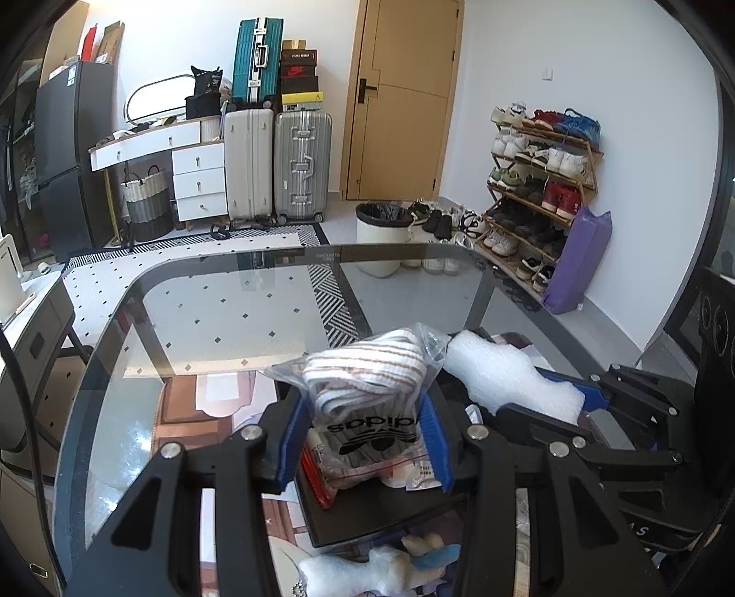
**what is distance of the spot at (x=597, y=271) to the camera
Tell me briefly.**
About 45.2 inches from the camera.

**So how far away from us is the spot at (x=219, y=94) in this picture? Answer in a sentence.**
I'd estimate 46.7 inches.

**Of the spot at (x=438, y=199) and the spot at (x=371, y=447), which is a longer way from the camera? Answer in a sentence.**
The more distant is the spot at (x=438, y=199).

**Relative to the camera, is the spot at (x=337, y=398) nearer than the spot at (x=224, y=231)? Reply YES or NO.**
YES

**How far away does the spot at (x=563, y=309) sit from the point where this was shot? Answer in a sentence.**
The depth is 48.5 inches.

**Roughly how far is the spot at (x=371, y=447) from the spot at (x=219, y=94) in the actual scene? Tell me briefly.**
Close to 76.2 inches.

